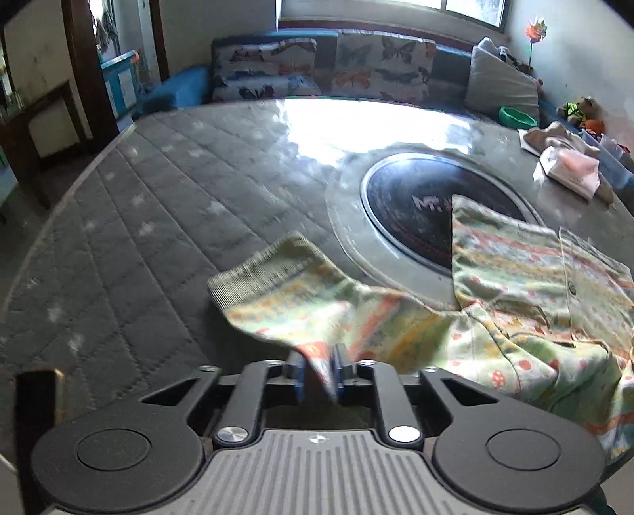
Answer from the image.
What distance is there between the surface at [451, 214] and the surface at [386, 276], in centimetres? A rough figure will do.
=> Somewhere around 14 centimetres.
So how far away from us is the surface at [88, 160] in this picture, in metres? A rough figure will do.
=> The surface at [88, 160] sits about 1.82 metres away.
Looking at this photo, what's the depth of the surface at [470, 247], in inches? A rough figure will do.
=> Approximately 11 inches.
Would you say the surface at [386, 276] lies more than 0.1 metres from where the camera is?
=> Yes.
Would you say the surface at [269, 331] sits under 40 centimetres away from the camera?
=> Yes.
